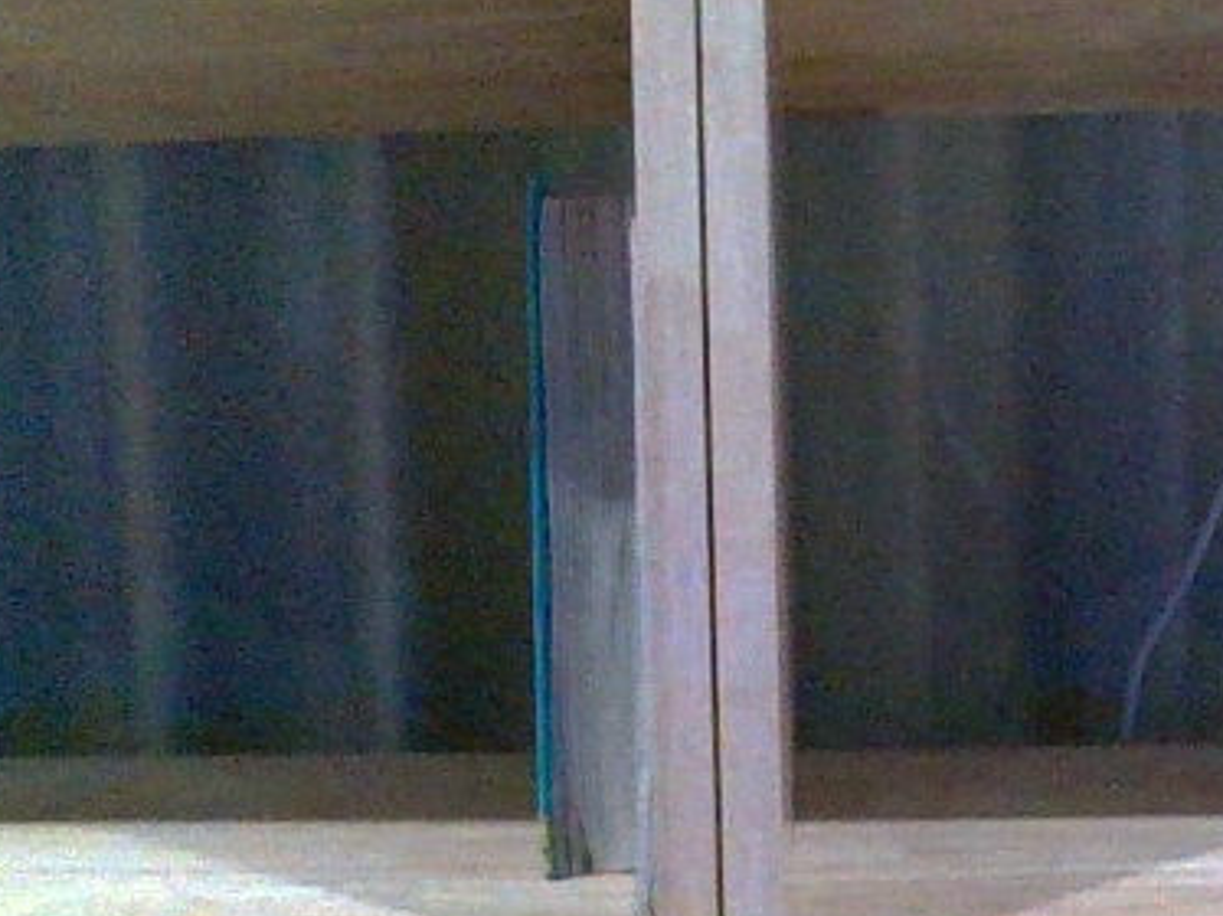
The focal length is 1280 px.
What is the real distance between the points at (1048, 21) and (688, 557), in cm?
26.7
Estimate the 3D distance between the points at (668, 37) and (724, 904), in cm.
25.1
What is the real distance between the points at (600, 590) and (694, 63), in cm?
19.2
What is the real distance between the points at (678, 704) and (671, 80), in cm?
17.9
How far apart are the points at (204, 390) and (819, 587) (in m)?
0.395
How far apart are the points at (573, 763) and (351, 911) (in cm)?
9.5
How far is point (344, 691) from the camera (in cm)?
78.2
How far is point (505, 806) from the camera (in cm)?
48.9
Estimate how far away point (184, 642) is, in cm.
82.0
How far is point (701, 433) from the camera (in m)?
0.368
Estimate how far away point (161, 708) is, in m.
0.821
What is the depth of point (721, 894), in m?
0.379
